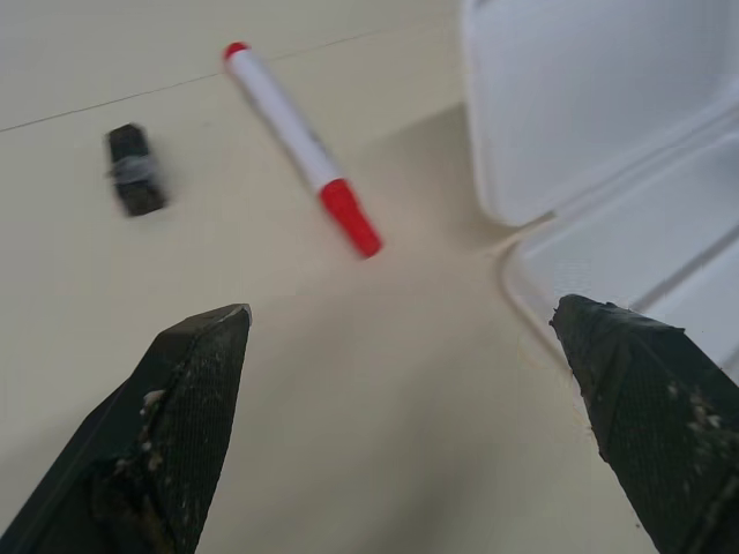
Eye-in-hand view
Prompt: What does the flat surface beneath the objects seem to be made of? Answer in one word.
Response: Wood

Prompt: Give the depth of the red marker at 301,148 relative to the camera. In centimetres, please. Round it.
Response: 20 centimeters

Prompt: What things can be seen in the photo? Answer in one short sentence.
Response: A white marker with red ends, a small black block, an open white container and the dark gripper fingers are on or above a pale tabletop.

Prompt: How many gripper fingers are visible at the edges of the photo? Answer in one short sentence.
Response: There are two gripper fingers visible.

